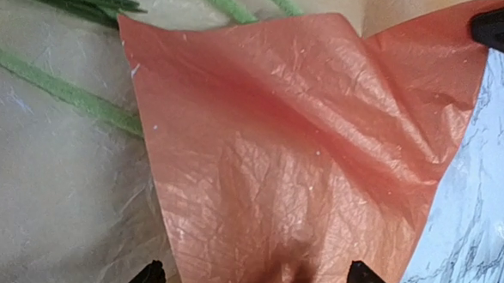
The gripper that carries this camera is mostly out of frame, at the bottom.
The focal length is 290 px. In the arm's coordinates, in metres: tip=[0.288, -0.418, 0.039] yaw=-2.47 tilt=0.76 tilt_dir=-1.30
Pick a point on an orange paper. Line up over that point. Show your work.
Orange paper: at (303, 139)
Going straight down, the gripper lands at: (239, 268)
Offset right in the picture ≈ 0.031 m
Offset up in the picture ≈ 0.056 m
Picture right, in the arm's axes = (cos(yaw), sin(yaw)) = (cos(-2.47), sin(-2.47)) = (-0.783, -0.622)
Picture up, in the arm's axes = (-sin(yaw), cos(yaw)) = (0.622, -0.783)
Move = offset right × picture right + offset up × picture up = 0.031 × (-0.783, -0.622) + 0.056 × (0.622, -0.783) = (0.011, -0.063) m
New position = tip + move = (0.288, -0.418) + (0.011, -0.063) = (0.299, -0.481) m
Length of the move = √(0.011² + (-0.063)²) = 0.064 m
Lined up already (within 0.02 m)? 0.064 ≥ 0.02, so no
